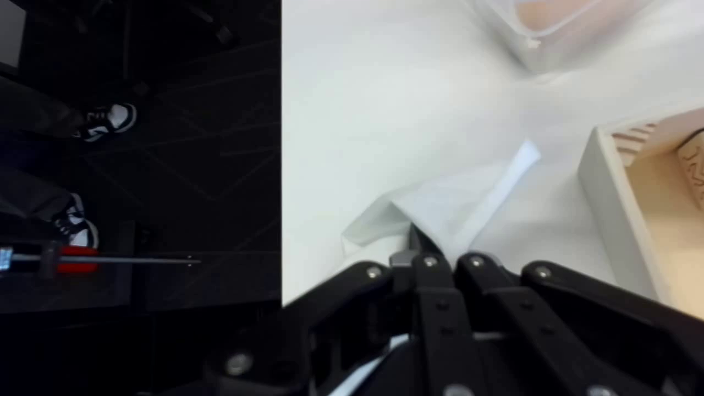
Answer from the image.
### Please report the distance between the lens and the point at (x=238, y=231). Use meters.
1.233 meters

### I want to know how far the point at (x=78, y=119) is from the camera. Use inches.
62.9 inches

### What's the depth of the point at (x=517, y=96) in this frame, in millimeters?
222 millimeters

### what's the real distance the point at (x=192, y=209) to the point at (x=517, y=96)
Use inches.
50.2 inches

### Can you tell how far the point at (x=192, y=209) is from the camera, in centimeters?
133.0 centimeters

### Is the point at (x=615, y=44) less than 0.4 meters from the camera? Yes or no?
yes

